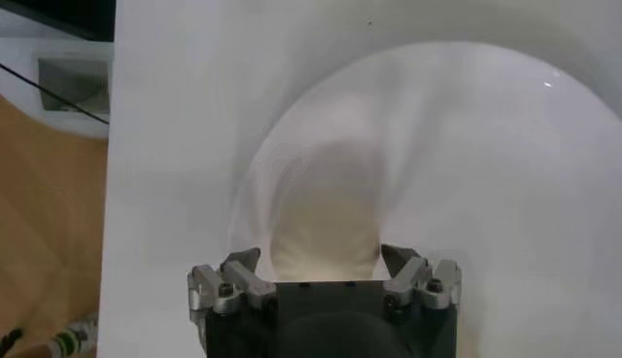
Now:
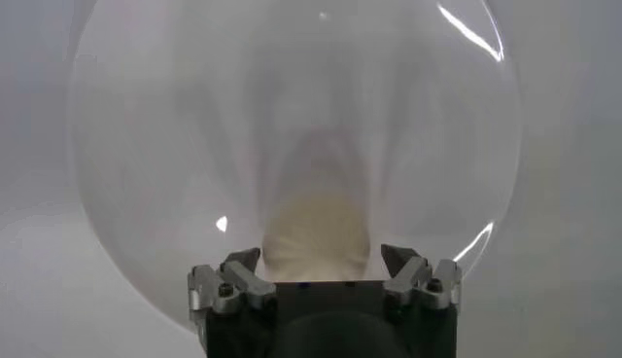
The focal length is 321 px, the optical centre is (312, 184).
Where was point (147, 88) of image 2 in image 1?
[297, 194]
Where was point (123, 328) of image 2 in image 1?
out of view
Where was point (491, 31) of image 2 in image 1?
out of view
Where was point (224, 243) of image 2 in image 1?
hidden
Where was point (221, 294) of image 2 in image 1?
on the gripper
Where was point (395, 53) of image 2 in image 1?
[530, 188]
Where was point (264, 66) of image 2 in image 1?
[402, 186]
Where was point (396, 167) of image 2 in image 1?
[512, 298]
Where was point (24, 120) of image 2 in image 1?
[189, 203]
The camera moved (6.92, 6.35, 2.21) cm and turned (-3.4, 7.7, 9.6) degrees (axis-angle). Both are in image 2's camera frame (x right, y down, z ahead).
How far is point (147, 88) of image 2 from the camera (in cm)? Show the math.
In image 1: (297, 194)
Lens distortion: small
Without the rotation = (297, 194) rotated by (3.4, -7.7, -9.6) degrees = (254, 181)
Disparity in x = 254 - 147 = 107 px
Pixels from centre = 254 - 312 = -58 px
Depth = (focal length * move right - pixels from centre * move ahead) / disparity = (321 * 6.92 - (-58) * 2.21) / 107 = (2221.32 - (-128.18)) / 107 = 2349.5 / 107 = 22.0 cm
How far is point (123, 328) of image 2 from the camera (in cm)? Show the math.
In image 1: out of view, so can't triangulate
Depth by eye ~ 23.4 cm
